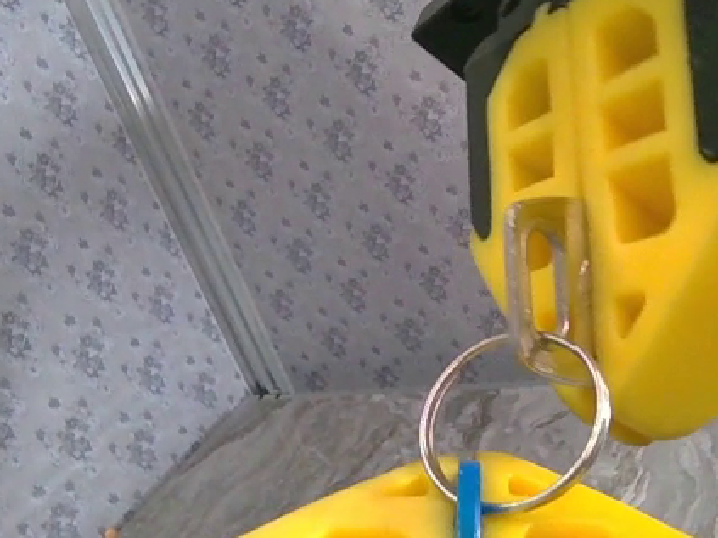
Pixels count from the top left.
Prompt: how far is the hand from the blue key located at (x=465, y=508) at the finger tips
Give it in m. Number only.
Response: 0.022

